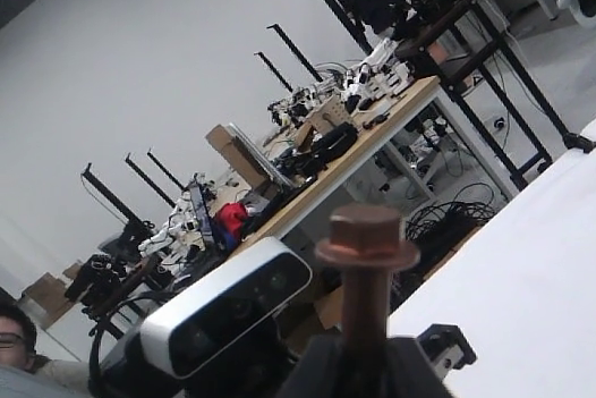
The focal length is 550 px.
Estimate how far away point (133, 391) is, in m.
0.245
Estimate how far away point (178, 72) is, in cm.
366.6
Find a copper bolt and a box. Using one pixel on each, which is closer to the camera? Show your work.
Copper bolt: pixel (366, 247), depth ≈ 9.9 cm
Box: pixel (222, 142), depth ≈ 204.7 cm
Comparison: 9.9 < 204.7
Closer: copper bolt
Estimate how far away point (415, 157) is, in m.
3.451
